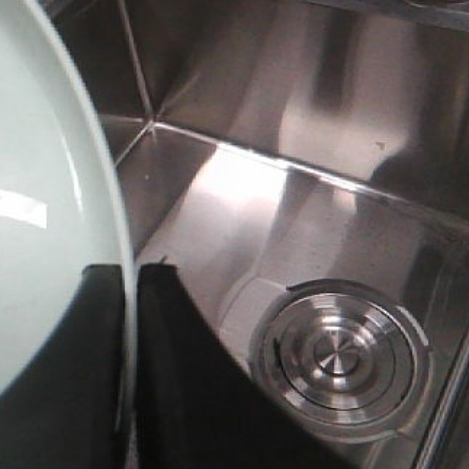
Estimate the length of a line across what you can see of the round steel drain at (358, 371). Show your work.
Actual size ~ 12.7 cm
Edges: (283, 300), (408, 419)
Size in pixels = sqrt((408 - 283)**2 + (419 - 300)**2) = 173 px
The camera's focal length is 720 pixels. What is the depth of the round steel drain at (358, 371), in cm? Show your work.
Distance from the camera = focal length * actual size / size in pixels = 720 * 12.7 / 173 = 52.9 cm
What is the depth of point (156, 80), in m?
0.736
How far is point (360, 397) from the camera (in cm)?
53.9
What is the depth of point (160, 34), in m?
0.690
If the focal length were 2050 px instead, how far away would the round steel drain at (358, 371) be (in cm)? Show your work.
Distance from the camera = focal length * actual size / size in pixels = 2050 * 12.7 / 173 = 150.5 cm
